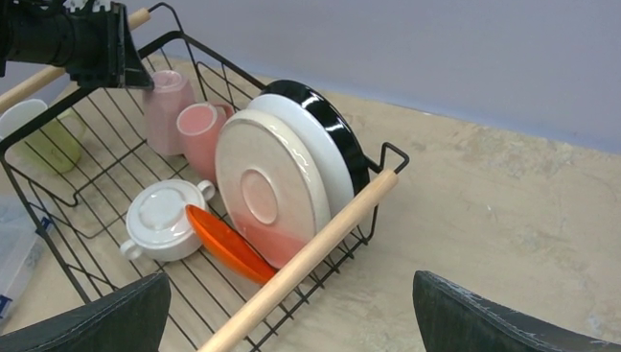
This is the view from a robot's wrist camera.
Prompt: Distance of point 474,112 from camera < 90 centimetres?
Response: Yep

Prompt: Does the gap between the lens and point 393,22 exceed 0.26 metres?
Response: Yep

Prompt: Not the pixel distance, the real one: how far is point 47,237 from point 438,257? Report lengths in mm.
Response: Roughly 469 millimetres

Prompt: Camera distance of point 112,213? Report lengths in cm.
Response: Roughly 63.5 centimetres

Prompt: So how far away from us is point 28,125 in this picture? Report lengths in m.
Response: Roughly 0.553 metres

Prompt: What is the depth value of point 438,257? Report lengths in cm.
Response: Roughly 54.3 centimetres

